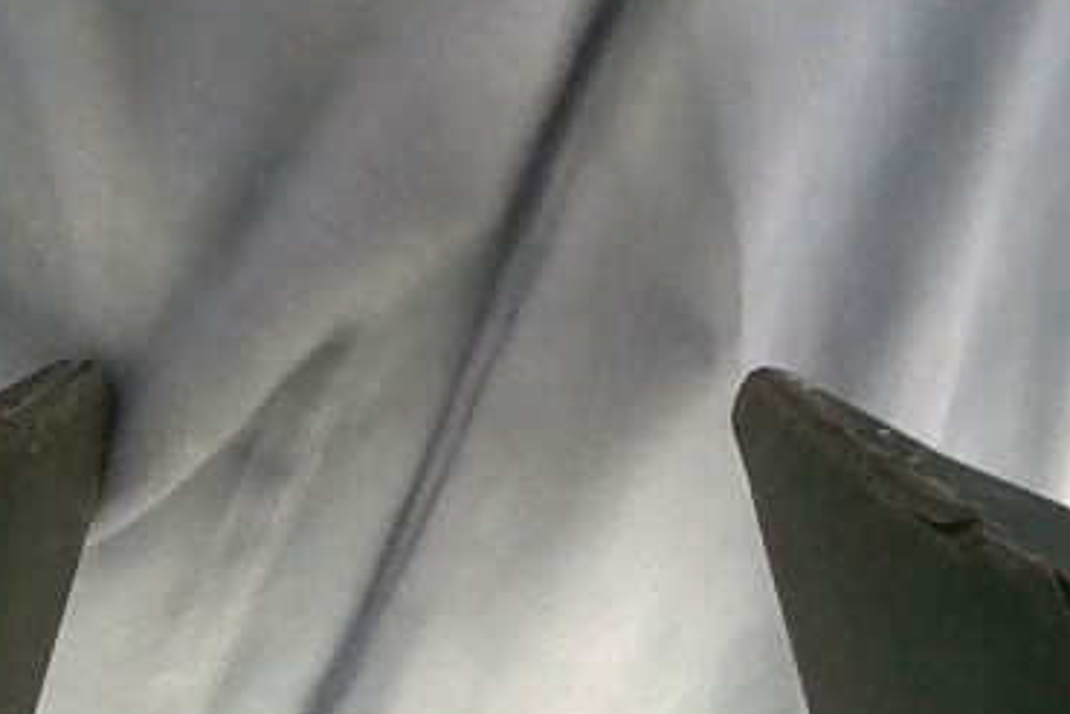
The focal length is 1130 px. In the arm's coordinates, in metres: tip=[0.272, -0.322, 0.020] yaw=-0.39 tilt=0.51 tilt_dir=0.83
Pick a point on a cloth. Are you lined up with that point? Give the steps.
Cloth: pixel (442, 4)
Spot straight below the gripper: (407, 376)
Offset right in the picture ≈ 0.004 m
Offset up in the picture ≈ 0.050 m
Picture right, in the arm's axes = (cos(yaw), sin(yaw)) = (cos(-0.39), sin(-0.39)) = (0.925, -0.380)
Picture up, in the arm's axes = (-sin(yaw), cos(yaw)) = (0.380, 0.925)
Move = offset right × picture right + offset up × picture up = 0.004 × (0.925, -0.380) + 0.050 × (0.380, 0.925) = (0.023, 0.045) m
New position = tip + move = (0.272, -0.322) + (0.023, 0.045) = (0.295, -0.277) m
Distance to move = √(0.023² + 0.045²) = 0.051 m
Lined up (within 0.02 m)? 0.051 ≥ 0.02, so no
